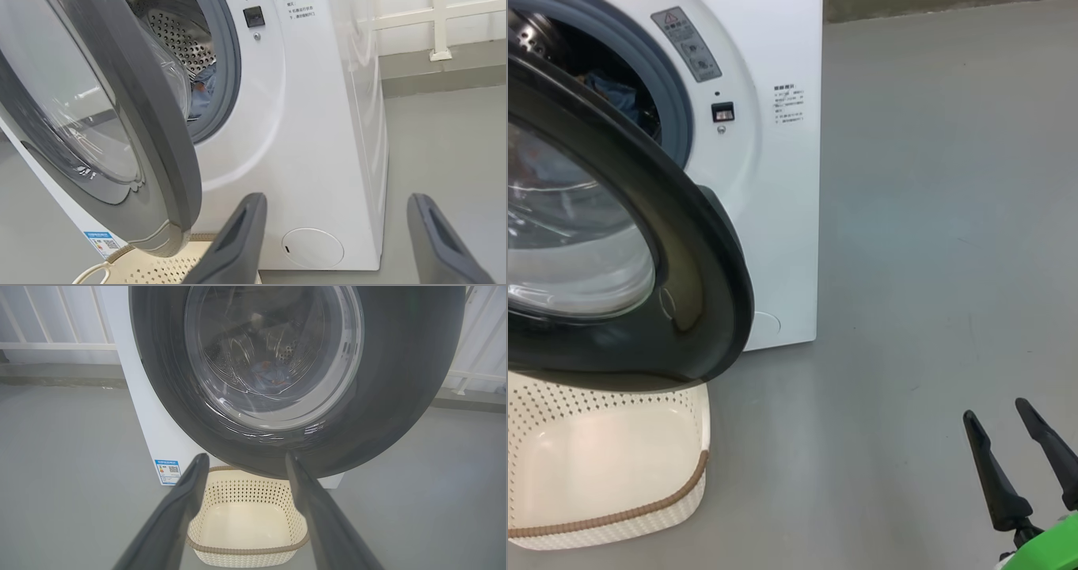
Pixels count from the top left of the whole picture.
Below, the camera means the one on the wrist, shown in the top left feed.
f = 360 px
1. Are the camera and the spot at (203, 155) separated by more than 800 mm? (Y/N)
N
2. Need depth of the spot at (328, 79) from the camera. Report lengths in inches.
approx. 16.0 in
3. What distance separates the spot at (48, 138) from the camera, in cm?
approx. 58.6 cm
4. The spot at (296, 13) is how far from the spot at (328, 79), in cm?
approx. 8.2 cm
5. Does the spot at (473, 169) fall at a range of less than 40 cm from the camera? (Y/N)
N
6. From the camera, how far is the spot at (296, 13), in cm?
approx. 38.0 cm
